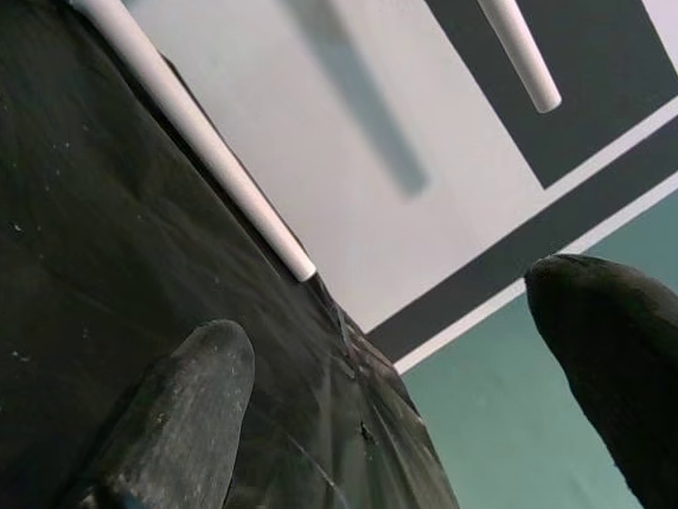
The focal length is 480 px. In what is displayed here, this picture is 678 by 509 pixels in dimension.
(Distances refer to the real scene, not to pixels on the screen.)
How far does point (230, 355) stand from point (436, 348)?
0.69 meters

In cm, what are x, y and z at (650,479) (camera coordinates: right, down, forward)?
(4.3, 3.1, 6.7)

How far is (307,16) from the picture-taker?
0.59 meters

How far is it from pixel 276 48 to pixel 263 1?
54mm

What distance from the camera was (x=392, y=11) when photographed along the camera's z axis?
591mm

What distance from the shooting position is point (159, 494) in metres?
0.06

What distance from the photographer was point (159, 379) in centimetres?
7.2

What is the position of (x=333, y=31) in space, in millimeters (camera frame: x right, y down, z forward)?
(-7, -276, 593)

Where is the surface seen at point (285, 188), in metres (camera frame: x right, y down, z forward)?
(-0.072, -0.090, 0.649)

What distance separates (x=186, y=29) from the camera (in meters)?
0.58

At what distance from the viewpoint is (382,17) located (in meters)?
0.59

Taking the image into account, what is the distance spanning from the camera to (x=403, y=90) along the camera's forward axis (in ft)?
2.04

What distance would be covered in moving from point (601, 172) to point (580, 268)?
0.68 meters

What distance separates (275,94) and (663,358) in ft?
1.98

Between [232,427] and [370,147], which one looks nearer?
[232,427]

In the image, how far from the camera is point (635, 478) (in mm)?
69

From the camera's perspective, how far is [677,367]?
0.06 meters

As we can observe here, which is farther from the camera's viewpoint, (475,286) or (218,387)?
(475,286)

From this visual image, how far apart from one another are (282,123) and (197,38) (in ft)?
0.47

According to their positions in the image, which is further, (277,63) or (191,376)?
(277,63)

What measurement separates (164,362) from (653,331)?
0.241ft
